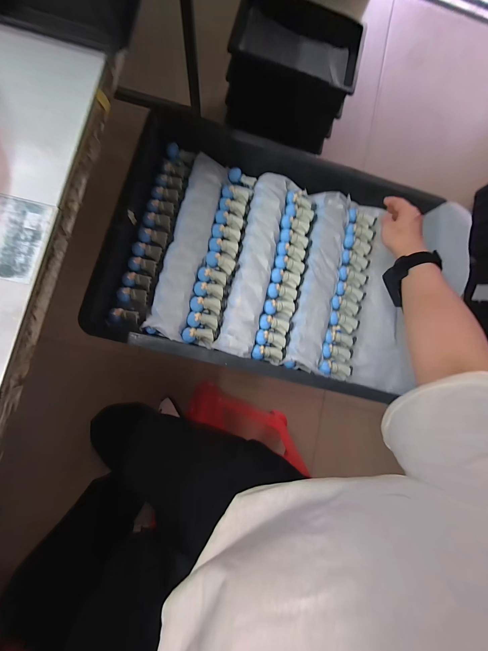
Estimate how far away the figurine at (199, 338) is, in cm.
42.7
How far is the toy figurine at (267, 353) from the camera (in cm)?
43.4
